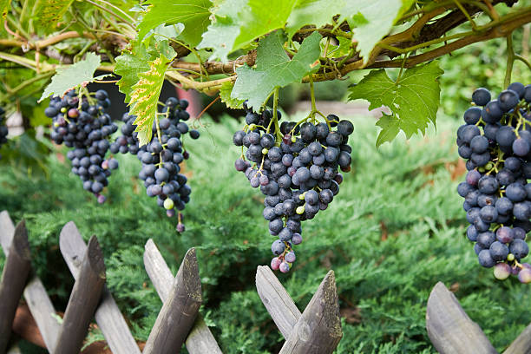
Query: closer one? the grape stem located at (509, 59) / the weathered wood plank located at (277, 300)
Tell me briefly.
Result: Should be the grape stem.
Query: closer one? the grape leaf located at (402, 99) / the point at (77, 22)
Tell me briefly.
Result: Should be the grape leaf located at (402, 99).
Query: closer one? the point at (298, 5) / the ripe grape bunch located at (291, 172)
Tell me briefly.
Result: Should be the point at (298, 5).
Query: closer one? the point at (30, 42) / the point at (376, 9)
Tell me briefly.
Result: Should be the point at (376, 9).
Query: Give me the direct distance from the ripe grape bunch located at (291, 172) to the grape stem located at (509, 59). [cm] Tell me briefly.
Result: 24.8 cm
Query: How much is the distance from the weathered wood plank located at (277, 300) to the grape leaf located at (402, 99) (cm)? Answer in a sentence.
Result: I'd say 31.0 cm.
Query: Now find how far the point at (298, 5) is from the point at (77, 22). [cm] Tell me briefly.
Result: About 54.7 cm apart.
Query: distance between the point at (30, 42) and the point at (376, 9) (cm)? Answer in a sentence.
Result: That's roughly 70.8 cm.
